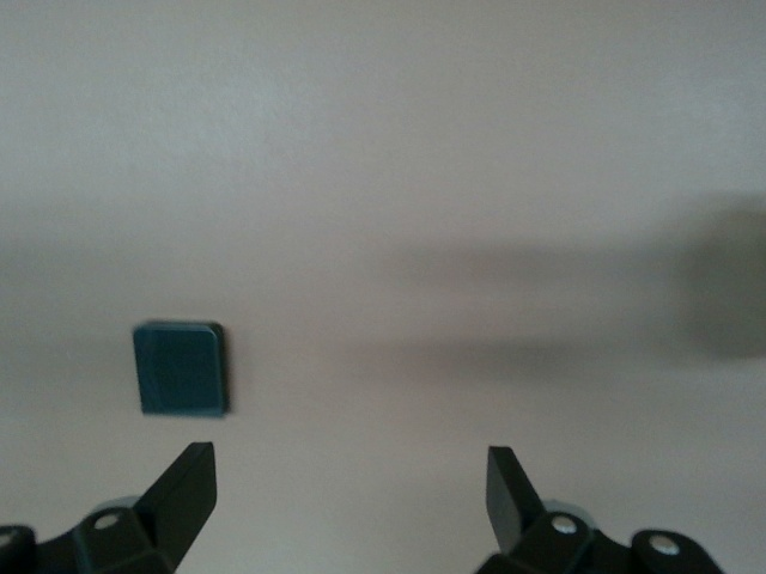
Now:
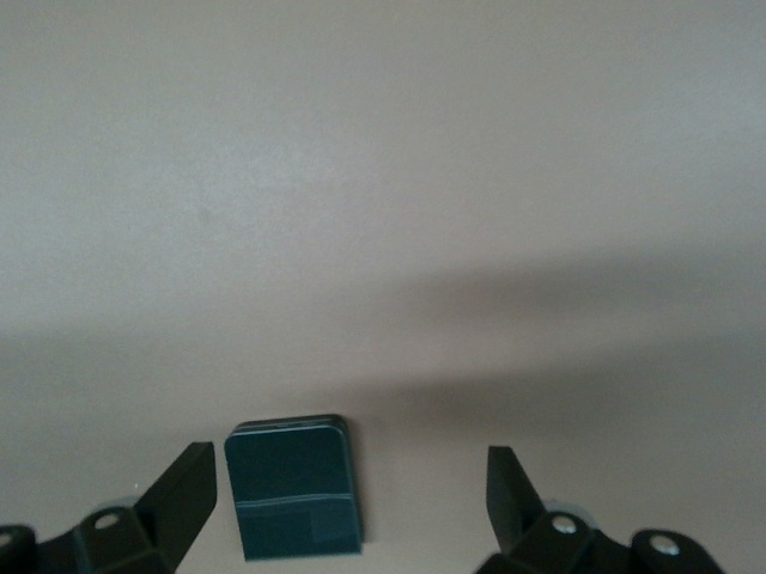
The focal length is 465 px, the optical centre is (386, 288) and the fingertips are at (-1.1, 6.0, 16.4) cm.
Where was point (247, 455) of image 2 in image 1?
[148, 342]
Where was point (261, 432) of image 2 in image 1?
[160, 329]
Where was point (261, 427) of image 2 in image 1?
[161, 326]
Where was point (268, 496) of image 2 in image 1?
[161, 373]
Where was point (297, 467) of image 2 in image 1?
[182, 355]
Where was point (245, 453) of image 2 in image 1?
[147, 341]
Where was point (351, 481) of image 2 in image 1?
[219, 370]
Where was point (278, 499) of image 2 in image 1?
[167, 375]
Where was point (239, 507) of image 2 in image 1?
[140, 376]
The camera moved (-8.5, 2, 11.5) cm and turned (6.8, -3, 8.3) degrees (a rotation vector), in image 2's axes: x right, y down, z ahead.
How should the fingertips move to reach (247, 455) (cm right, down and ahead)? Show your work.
Match in image 1: (148, 342)
Lens distortion: small
With the camera's turn undone = (148, 342) rotated by (-6.8, 3, -8.3) degrees = (187, 429)
Parallax in x = 187 - 247 = -60 px
Pixels from centre = 187 - 386 = -199 px
Depth = (focal length × move right - pixels from centre × move ahead) / parallax = (465 × (-8.5) - (-199) × 11.5) / (-60) = (-3952.5 - (-2288.5)) / (-60) = -1664 / (-60) = 27.7 cm
Right of the camera = (x - centre x) × depth / focal length = (247 - 386) × 27.7 / 465 = -8.3 cm
Down from the camera = (y - centre y) × depth / focal length = (455 - 288) × 27.7 / 465 = 9.9 cm
From the fingertips = (right, down, depth) - fingertips = (-8.3, 9.9, 27.7) - (-1.1, 6.0, 16.4) = (-7.2, 3.9, 11.3) cm
Between the fingers? no
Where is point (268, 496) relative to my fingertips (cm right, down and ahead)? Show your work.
Match in image 1: (161, 373)
Lens distortion: small
With the camera's turn undone = (161, 373) rotated by (-6.8, 3, -8.3) degrees = (202, 459)
Parallax in x = 202 - 268 = -66 px
Pixels from centre = 202 - 386 = -184 px
Depth = (focal length × move right - pixels from centre × move ahead) / parallax = (465 × (-8.5) - (-184) × 11.5) / (-66) = (-3952.5 - (-2116)) / (-66) = -1836.5 / (-66) = 27.8 cm
Right of the camera = (x - centre x) × depth / focal length = (268 - 386) × 27.8 / 465 = -7.1 cm
Down from the camera = (y - centre y) × depth / focal length = (496 - 288) × 27.8 / 465 = 12.4 cm
From the fingertips = (right, down, depth) - fingertips = (-7.1, 12.4, 27.8) - (-1.1, 6.0, 16.4) = (-6.0, 6.4, 11.4) cm
Between the fingers? no
